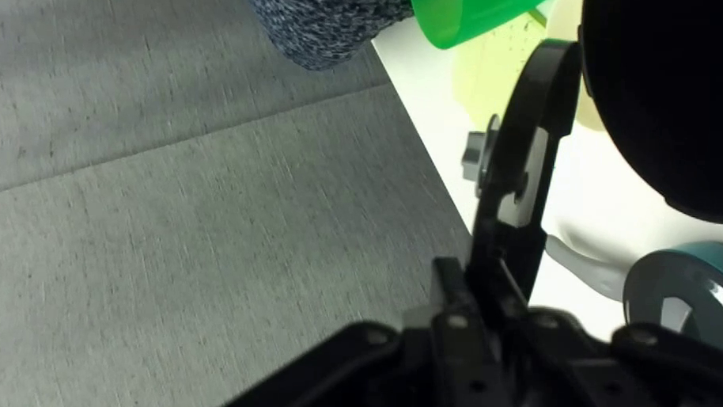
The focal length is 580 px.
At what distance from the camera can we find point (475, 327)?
0.12 m

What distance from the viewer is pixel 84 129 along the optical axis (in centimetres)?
102.1

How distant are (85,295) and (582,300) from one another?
72.8 cm

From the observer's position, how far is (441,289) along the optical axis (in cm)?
15.1

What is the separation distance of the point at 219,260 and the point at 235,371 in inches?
6.99

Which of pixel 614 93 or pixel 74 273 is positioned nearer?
pixel 614 93

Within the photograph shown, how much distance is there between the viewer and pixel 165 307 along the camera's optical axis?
2.857 ft

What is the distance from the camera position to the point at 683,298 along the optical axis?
311 mm

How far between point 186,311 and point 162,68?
1.569 ft

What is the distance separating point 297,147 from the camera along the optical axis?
1.01 m

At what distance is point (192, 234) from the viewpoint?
36.58 inches

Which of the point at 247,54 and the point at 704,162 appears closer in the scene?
the point at 704,162

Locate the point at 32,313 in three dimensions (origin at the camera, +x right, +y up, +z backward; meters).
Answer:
(-0.494, -0.165, -0.864)

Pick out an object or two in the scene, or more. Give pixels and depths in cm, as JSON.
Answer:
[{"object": "lid", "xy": [699, 301], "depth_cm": 30.1}]

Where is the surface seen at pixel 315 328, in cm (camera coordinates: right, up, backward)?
(-6.9, -18.5, -85.4)

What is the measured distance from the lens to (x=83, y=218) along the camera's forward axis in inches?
37.03

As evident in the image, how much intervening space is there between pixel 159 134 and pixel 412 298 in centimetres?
52.7

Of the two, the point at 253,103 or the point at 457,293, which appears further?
the point at 253,103
